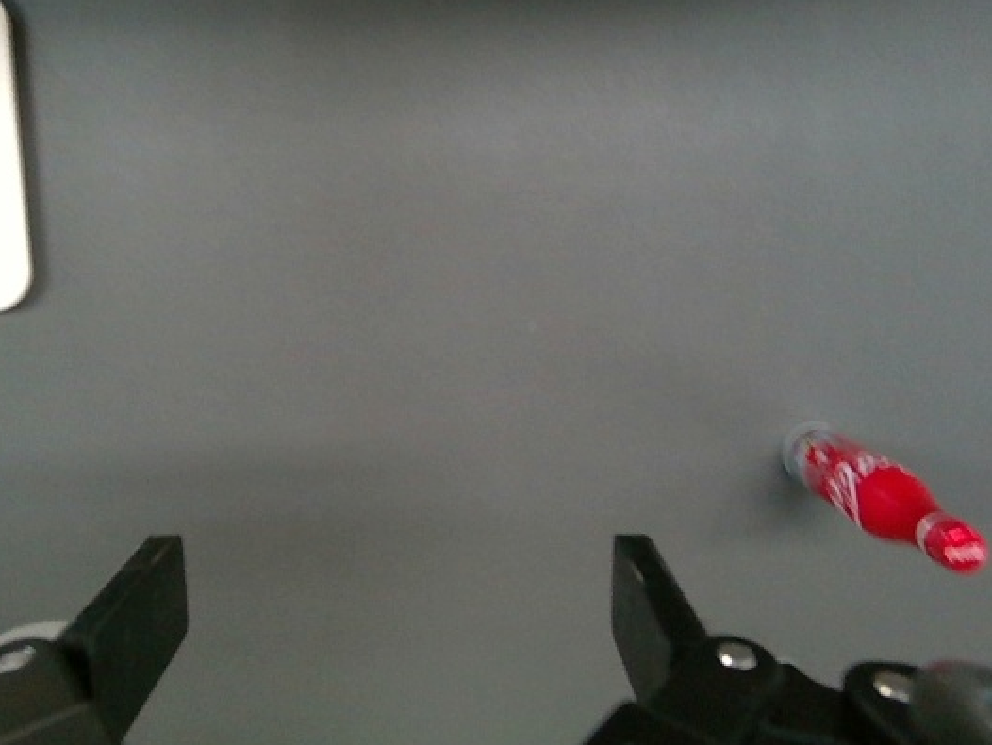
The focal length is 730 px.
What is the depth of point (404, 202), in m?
0.586
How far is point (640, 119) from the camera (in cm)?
57.9
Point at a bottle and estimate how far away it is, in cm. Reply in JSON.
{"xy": [866, 485], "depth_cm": 48.8}
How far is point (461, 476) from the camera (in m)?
0.601
